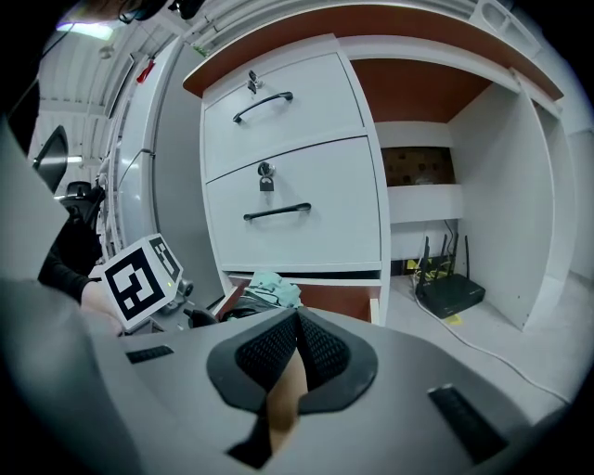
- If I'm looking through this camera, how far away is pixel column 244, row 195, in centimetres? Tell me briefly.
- The camera is separated from pixel column 244, row 195 by 22.6 centimetres.
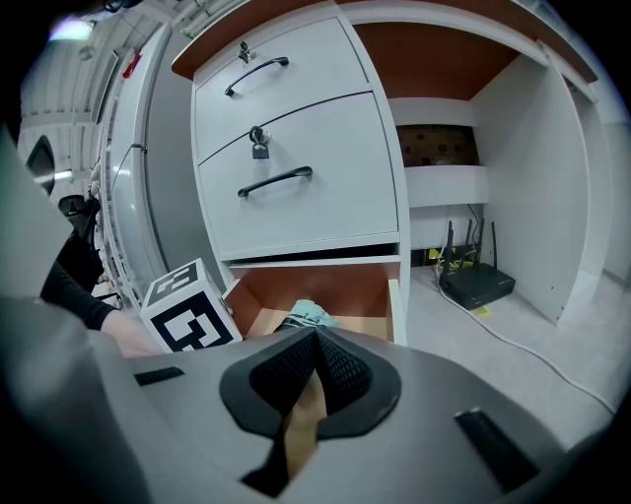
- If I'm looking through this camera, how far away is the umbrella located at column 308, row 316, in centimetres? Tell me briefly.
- The camera is separated from the umbrella located at column 308, row 316 by 21.3 centimetres.
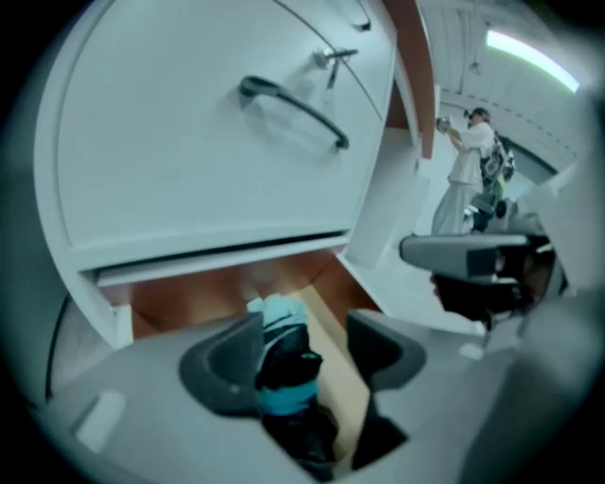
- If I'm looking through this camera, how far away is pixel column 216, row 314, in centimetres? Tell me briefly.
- The camera is separated from pixel column 216, row 314 by 15.0 centimetres.
